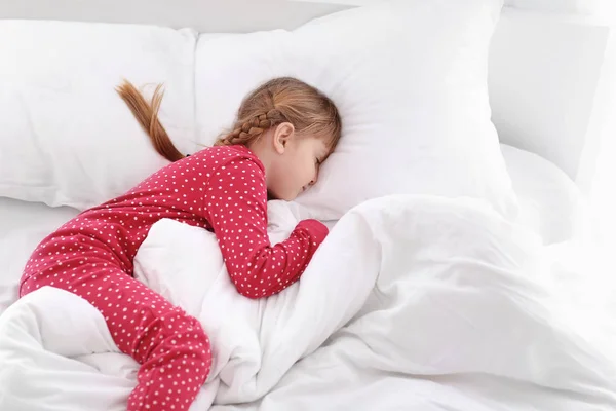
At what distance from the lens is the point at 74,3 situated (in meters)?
1.50

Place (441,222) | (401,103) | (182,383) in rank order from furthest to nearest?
(401,103)
(441,222)
(182,383)

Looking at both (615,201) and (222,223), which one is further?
(615,201)

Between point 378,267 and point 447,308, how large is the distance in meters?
0.14

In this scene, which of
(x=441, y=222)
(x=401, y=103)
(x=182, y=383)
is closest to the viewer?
(x=182, y=383)

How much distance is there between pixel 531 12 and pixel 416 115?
0.42m

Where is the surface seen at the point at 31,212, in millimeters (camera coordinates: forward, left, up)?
(1288, 561, -14)

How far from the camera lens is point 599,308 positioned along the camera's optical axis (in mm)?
1020

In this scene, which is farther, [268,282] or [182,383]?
[268,282]

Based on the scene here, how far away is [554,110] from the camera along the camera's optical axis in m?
1.42

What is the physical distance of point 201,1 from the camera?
1504mm

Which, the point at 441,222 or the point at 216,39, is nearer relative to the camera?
the point at 441,222

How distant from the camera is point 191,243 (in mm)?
1031

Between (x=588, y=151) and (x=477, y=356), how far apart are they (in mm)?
764

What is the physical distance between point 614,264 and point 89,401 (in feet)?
3.08

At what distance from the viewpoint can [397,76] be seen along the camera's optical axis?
4.15 ft

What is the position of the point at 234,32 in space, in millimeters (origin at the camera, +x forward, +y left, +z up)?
(1527, 176, 416)

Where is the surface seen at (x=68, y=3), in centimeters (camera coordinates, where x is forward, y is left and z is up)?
(150, 57, 48)

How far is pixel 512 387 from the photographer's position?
87 centimetres

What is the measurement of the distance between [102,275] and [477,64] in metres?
0.85

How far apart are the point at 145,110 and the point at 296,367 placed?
636mm

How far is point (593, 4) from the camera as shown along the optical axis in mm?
1394

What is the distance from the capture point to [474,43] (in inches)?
51.7
